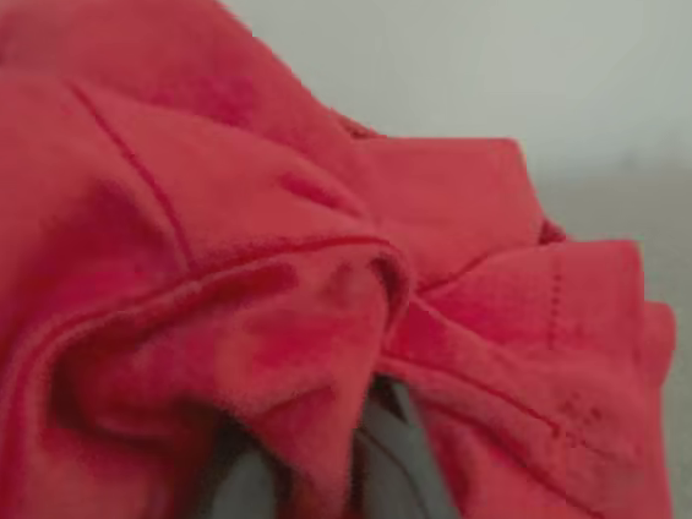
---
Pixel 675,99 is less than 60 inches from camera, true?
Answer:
Yes.
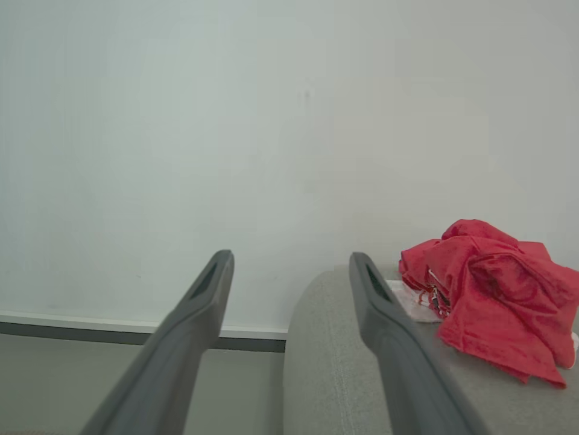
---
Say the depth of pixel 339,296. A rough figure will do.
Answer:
16 inches.
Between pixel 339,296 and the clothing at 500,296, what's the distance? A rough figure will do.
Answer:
8 inches.
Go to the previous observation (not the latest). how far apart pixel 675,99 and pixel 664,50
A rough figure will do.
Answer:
3 inches.
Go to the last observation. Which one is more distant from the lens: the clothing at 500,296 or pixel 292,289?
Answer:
Pixel 292,289.
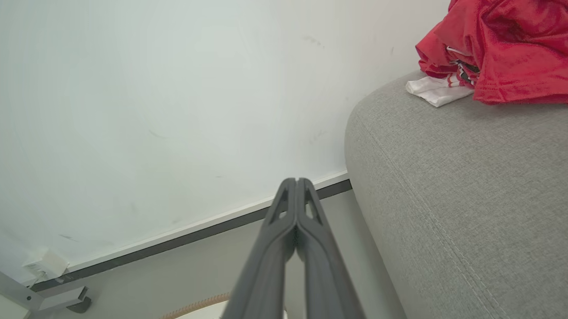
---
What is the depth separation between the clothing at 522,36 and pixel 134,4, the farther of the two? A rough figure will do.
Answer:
10 inches.
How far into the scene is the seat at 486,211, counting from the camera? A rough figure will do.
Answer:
8 inches.
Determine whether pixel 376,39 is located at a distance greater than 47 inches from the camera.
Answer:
No.
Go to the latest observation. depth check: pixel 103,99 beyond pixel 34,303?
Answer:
No.
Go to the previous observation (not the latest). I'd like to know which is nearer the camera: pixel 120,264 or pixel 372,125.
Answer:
Pixel 372,125.
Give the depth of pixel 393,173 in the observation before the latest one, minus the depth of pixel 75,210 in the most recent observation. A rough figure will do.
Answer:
-6 inches.
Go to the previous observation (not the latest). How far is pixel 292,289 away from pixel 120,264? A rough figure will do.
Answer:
15 inches.
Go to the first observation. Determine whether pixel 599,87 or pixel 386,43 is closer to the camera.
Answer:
Pixel 386,43.
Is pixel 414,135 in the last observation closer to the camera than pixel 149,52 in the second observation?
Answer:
Yes.
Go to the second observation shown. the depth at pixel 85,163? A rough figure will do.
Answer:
22 inches.
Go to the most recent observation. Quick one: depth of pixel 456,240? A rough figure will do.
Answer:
8 inches.
